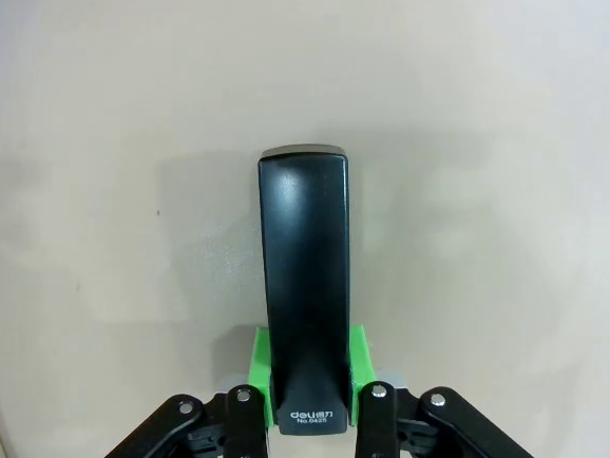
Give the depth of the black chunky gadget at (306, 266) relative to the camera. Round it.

Roughly 12 cm.

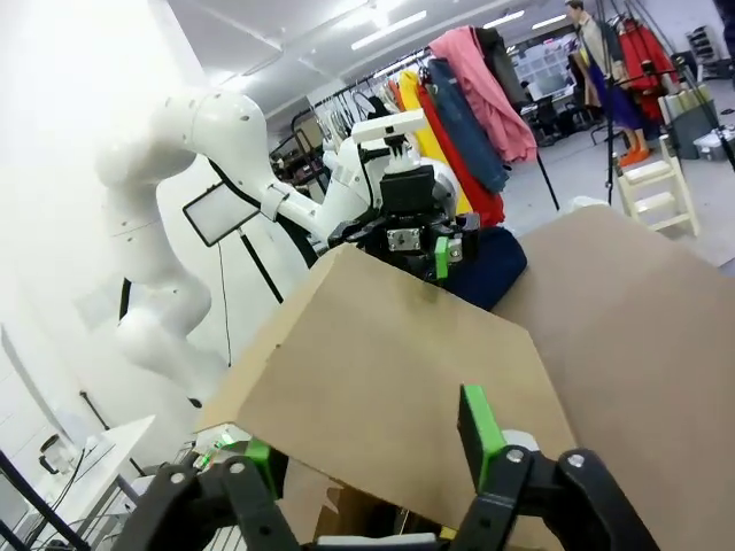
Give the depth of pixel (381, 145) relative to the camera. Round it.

Roughly 42 cm.

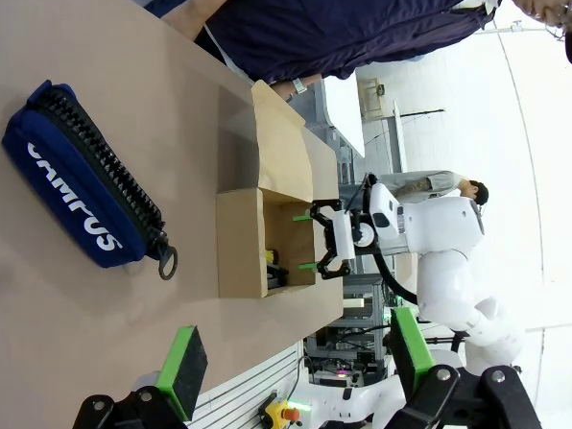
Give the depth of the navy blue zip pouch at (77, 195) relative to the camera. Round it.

Roughly 30 cm.

